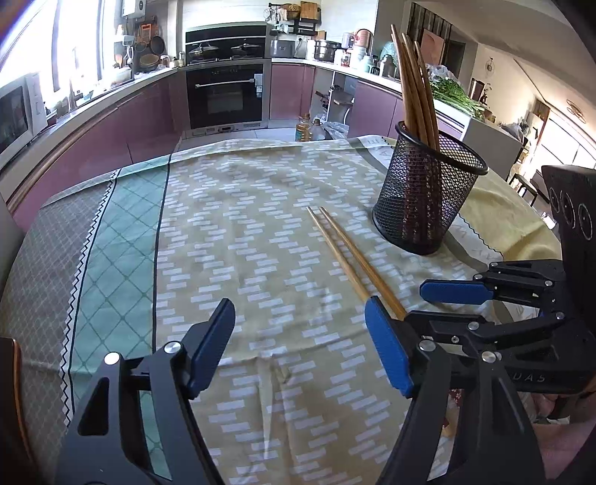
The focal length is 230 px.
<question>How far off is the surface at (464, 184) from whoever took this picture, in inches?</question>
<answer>Looks like 5.5 inches.</answer>
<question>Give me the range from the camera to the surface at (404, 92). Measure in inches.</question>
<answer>Its depth is about 6.4 inches.</answer>
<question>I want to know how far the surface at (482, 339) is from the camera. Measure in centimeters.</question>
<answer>Roughly 8.4 centimeters.</answer>
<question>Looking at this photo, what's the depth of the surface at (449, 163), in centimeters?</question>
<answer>It's 12.8 centimeters away.</answer>
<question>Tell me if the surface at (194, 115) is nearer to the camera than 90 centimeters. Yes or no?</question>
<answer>No</answer>
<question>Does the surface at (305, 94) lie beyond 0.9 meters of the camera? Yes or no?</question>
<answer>Yes</answer>
